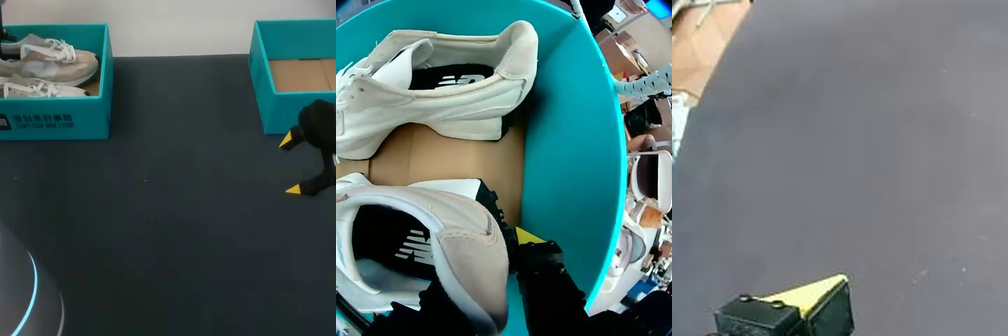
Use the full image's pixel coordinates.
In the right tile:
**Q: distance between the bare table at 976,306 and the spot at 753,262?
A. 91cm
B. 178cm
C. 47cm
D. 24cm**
D

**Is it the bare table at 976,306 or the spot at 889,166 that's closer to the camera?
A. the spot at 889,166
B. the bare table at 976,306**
B

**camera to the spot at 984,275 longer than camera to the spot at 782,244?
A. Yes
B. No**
B

